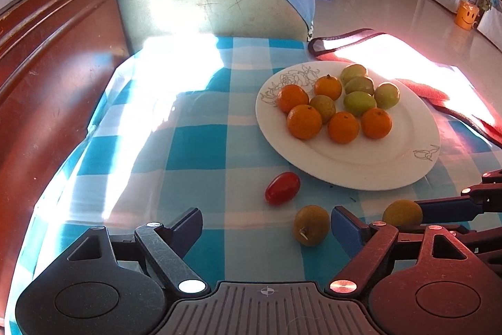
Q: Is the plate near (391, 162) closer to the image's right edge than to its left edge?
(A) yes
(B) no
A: A
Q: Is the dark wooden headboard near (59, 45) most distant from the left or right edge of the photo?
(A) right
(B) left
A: A
